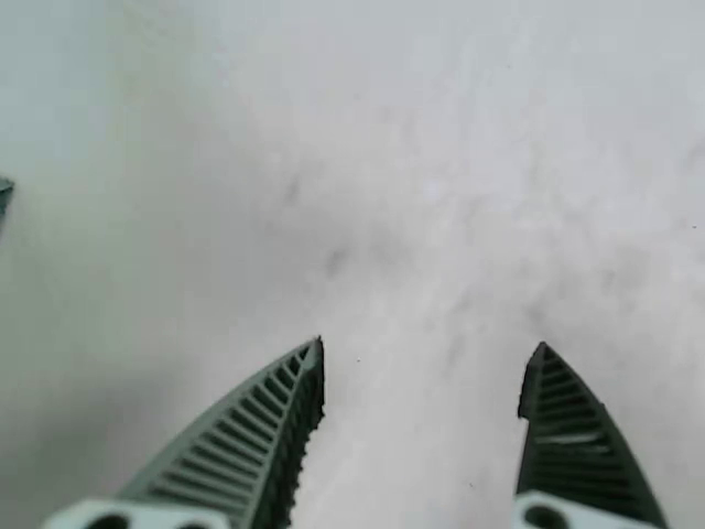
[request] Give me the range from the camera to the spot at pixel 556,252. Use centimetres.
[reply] 16.4 cm.
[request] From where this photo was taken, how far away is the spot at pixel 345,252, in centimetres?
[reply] 16.5 cm.
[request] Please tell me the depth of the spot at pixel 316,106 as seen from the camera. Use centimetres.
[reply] 16.8 cm.
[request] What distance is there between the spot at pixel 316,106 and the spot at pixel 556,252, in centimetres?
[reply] 9.3 cm.
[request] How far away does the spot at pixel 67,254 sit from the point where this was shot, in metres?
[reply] 0.166 m.
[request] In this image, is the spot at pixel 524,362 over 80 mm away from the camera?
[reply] Yes.
